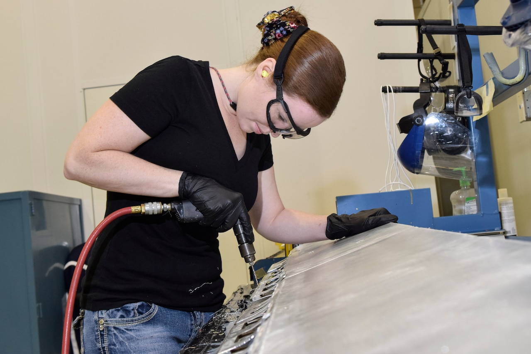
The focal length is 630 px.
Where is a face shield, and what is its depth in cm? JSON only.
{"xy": [438, 147], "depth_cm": 186.7}
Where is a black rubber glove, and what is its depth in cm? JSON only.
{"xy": [357, 222], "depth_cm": 157.2}
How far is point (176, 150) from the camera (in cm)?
142.8
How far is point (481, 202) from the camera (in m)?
1.871
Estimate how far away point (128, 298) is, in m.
1.353
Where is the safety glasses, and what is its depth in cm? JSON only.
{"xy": [278, 104], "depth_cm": 140.0}
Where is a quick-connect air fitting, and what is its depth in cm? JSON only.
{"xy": [152, 208], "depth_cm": 136.9}
